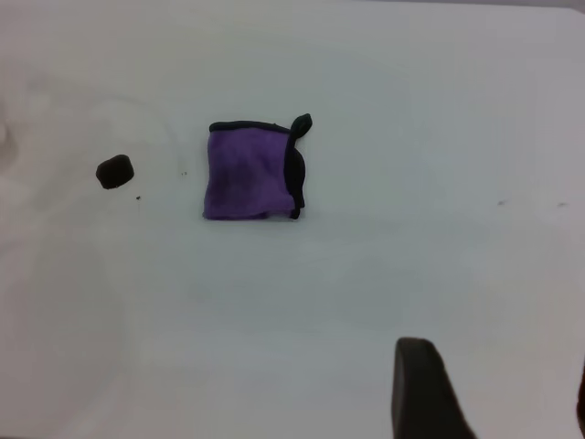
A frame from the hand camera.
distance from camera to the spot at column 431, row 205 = 57.2 centimetres
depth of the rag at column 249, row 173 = 58.5 centimetres
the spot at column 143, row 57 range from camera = 69.7 centimetres
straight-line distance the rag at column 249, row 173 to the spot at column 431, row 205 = 19.2 centimetres
